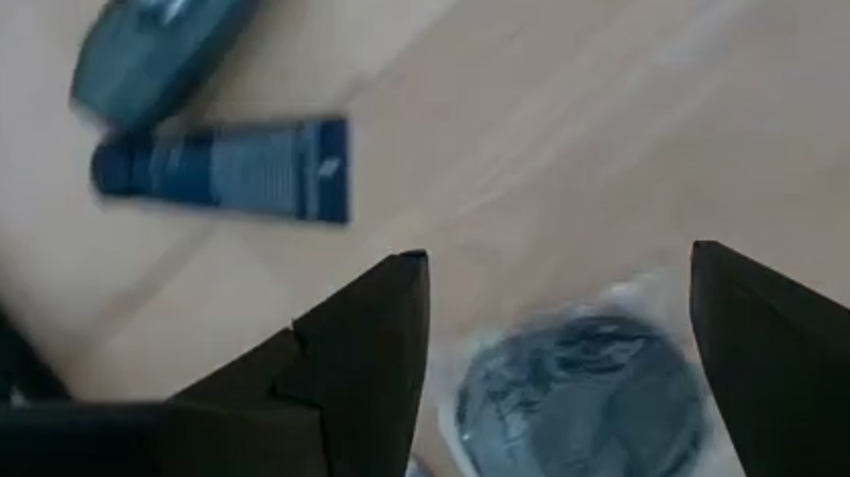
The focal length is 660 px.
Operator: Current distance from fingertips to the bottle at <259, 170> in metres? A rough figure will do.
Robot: around 0.19 meters
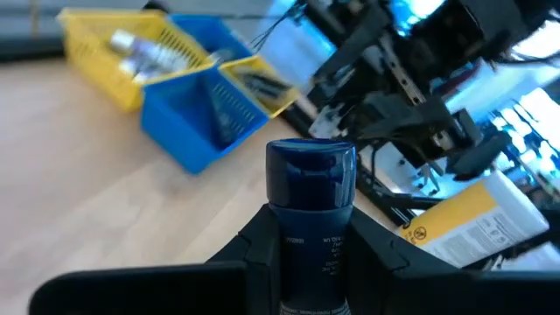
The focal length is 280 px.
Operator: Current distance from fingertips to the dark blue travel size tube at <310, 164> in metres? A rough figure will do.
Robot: around 0.03 meters
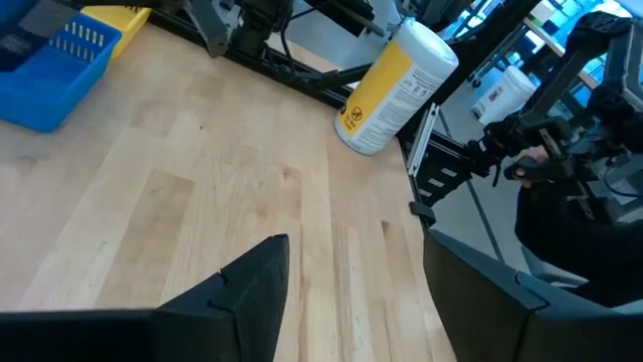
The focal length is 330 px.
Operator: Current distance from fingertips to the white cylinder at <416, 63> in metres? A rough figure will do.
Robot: around 0.43 meters
